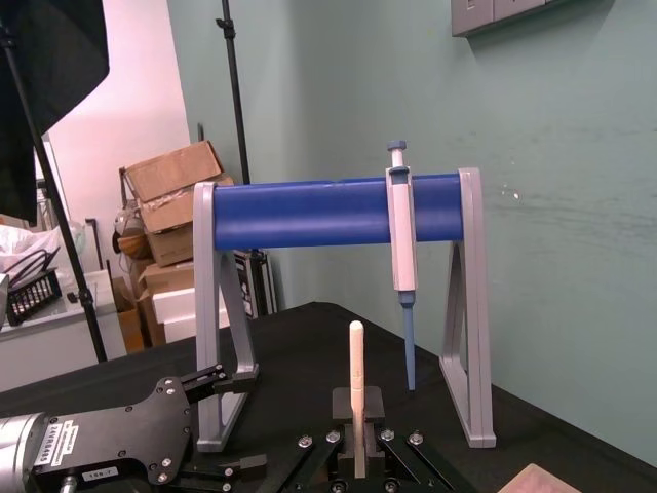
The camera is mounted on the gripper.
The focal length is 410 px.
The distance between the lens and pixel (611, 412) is 666 millimetres.
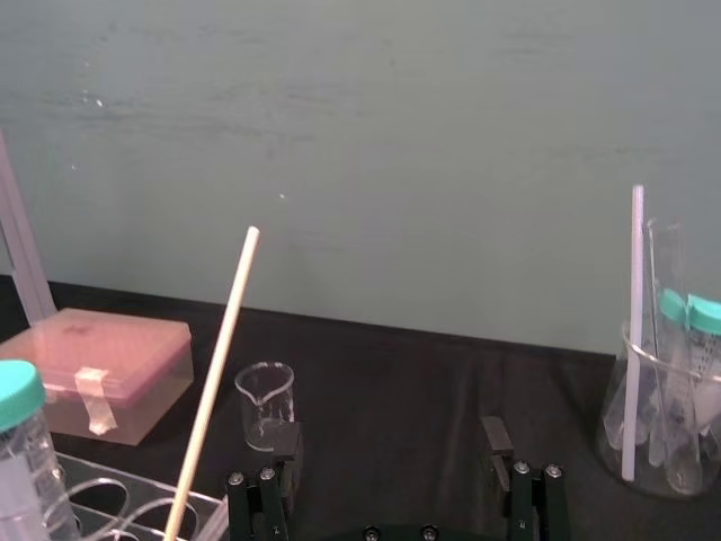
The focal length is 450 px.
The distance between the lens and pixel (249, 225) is 773 millimetres.
